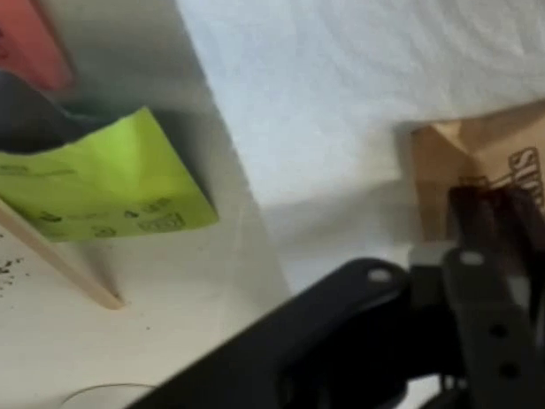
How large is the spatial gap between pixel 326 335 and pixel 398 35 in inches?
2.69

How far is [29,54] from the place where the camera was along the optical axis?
16.0 centimetres

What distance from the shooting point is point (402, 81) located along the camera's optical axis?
0.144 metres

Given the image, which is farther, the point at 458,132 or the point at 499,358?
the point at 458,132

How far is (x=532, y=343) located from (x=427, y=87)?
0.071 meters

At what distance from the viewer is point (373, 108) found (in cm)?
14.8

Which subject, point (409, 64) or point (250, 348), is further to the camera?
point (409, 64)

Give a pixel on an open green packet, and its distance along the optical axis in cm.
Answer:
[91,179], 15.8 cm

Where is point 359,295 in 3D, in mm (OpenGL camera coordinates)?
(15, -16, -114)

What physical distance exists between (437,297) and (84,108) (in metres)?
0.105

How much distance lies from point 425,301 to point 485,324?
25 mm

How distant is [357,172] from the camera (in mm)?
159

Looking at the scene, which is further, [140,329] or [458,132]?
[140,329]

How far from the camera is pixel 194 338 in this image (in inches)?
9.41

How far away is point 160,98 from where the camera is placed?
0.170 meters

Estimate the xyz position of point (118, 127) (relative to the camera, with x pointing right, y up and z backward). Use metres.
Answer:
(-0.033, 0.017, -0.148)

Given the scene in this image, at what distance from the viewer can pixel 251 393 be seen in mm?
93

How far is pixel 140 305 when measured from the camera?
0.229 metres
